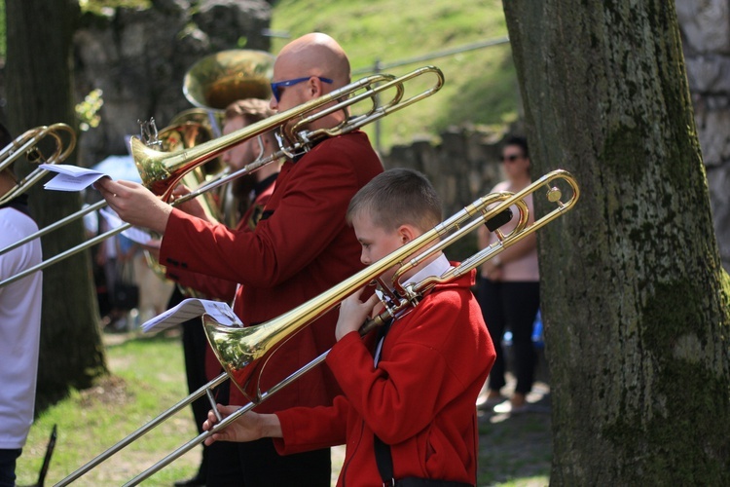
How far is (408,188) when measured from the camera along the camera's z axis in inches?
200

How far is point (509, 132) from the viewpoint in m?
18.8

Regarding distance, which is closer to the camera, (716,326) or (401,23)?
(716,326)

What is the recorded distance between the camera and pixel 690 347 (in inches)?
250

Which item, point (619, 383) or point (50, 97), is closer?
point (619, 383)

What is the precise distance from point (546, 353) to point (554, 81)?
3.20 ft

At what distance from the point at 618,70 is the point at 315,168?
1108 mm

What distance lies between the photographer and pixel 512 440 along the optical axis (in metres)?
11.3

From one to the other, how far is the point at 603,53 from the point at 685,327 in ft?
2.97

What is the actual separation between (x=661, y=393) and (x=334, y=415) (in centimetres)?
134

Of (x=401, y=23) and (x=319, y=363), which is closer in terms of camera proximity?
(x=319, y=363)

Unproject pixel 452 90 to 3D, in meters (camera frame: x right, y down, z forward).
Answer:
(1.42, -2.51, 32.78)

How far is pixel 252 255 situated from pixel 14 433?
3.47 feet

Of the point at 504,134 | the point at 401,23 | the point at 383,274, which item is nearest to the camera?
the point at 383,274

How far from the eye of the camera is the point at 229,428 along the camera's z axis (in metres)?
5.37

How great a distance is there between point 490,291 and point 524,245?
789 mm

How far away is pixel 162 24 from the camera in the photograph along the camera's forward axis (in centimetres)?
2380

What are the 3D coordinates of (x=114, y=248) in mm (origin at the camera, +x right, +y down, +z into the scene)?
(-2853, 61, 22828)

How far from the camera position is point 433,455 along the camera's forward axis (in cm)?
467

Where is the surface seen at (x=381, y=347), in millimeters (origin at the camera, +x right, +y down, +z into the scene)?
(40, 256, 4953)

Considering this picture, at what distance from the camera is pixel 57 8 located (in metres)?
13.6

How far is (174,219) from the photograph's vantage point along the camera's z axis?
5531 millimetres

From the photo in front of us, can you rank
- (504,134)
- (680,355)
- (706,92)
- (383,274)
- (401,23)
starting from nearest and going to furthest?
(383,274)
(680,355)
(706,92)
(504,134)
(401,23)
